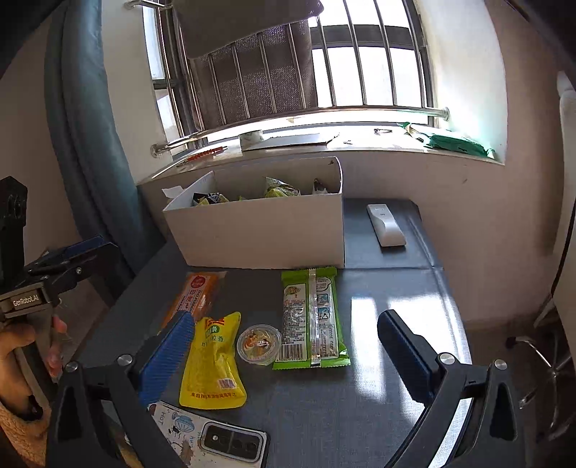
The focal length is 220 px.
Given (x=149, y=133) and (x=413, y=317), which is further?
(x=149, y=133)

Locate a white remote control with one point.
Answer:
(386, 225)

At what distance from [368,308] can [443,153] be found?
1.417 feet

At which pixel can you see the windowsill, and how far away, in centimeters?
[359,146], 48.6 centimeters

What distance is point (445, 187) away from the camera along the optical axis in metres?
0.43

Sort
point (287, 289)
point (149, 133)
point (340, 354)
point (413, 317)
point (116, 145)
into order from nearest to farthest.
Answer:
1. point (340, 354)
2. point (413, 317)
3. point (287, 289)
4. point (116, 145)
5. point (149, 133)

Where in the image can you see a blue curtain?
[90, 137]

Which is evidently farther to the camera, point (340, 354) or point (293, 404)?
point (340, 354)

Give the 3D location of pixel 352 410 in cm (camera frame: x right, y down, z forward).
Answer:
(6.5, 15.3, 16.1)

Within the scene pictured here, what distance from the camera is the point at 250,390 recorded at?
19.6 cm

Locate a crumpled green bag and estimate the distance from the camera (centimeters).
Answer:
[457,144], 40.6 centimeters

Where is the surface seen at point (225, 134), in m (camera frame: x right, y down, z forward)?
(-0.305, -0.599, 1.029)

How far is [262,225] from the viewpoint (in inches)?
11.87

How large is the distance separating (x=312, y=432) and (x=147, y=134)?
106.5 cm

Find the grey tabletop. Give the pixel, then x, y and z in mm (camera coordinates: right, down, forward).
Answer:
[359,407], at (72, 151, 162)

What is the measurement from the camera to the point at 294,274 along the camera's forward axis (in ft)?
1.03

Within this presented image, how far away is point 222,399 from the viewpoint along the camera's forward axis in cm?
17.8

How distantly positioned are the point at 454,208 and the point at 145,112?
117.3cm

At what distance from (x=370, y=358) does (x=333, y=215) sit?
17.5cm

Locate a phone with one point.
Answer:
[230, 445]

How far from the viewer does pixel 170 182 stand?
621 millimetres

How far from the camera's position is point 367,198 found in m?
0.51

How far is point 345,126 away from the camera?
0.86m
